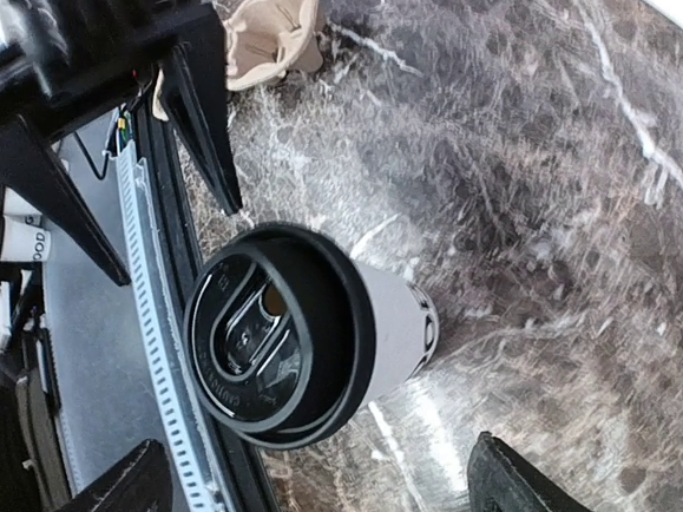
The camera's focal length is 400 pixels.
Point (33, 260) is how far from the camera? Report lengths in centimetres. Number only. 61.6
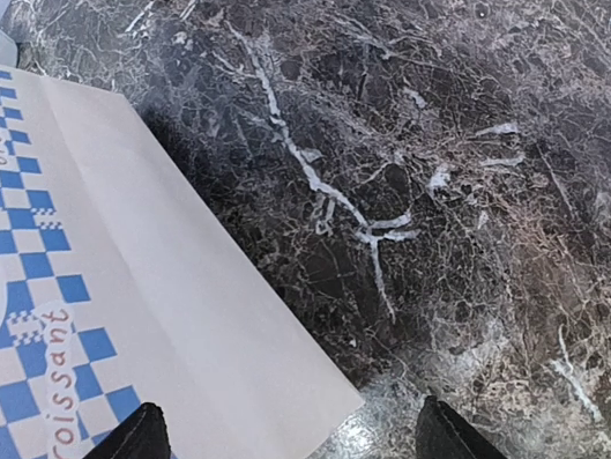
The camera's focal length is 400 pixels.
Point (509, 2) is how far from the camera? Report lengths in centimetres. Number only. 17.8
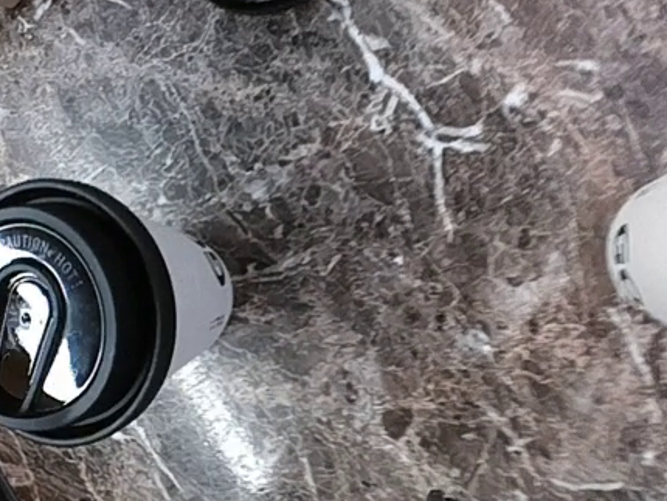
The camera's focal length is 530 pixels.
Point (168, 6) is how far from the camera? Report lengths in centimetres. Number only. 27.0
